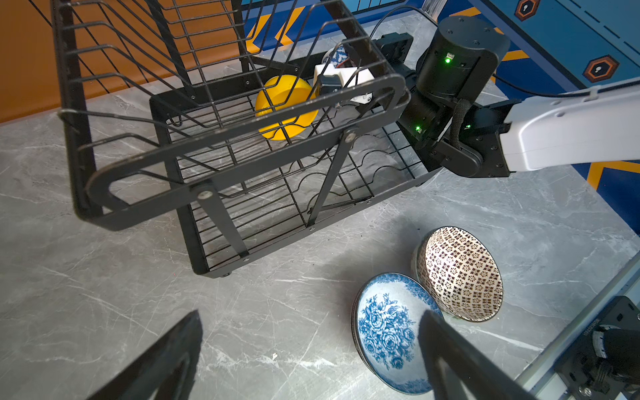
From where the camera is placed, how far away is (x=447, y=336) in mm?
80

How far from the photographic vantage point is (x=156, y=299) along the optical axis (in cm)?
31.3

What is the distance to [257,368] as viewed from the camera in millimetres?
298

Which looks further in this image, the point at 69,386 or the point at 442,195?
the point at 442,195

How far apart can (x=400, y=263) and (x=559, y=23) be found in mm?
597

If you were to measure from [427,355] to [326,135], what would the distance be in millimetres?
118

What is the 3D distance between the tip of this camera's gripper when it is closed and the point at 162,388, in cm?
5.2

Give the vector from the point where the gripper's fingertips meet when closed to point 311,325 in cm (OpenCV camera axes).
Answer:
(-0.1, 12.4, 22.9)

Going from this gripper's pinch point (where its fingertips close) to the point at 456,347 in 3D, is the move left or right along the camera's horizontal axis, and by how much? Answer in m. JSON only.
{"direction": "right", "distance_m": 0.049}

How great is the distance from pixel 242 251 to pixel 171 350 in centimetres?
20.7

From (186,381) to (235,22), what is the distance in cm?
37.8

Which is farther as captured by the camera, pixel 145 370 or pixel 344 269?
pixel 344 269

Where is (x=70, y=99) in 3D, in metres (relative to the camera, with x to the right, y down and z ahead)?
(-0.143, -0.053, 0.132)

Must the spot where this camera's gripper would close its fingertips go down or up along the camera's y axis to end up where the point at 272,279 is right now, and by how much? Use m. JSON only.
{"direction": "down", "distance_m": 0.068}

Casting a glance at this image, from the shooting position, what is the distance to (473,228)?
0.410 meters

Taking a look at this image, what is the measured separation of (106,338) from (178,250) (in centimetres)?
12.6

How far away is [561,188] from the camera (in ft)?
1.529

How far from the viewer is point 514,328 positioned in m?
0.355

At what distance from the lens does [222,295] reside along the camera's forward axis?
324 millimetres

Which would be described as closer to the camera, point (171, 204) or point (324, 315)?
point (171, 204)

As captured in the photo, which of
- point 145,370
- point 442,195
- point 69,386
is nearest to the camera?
point 145,370

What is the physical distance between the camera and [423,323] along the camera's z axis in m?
0.095

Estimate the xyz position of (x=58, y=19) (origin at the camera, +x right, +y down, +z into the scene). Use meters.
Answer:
(-0.174, -0.113, 0.153)

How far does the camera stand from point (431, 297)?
28.8 cm

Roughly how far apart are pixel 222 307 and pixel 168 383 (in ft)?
0.905

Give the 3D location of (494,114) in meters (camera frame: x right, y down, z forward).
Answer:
(0.205, -0.085, 0.252)

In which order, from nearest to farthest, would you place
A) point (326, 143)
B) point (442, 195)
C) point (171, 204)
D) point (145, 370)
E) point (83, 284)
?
point (145, 370) → point (171, 204) → point (326, 143) → point (83, 284) → point (442, 195)
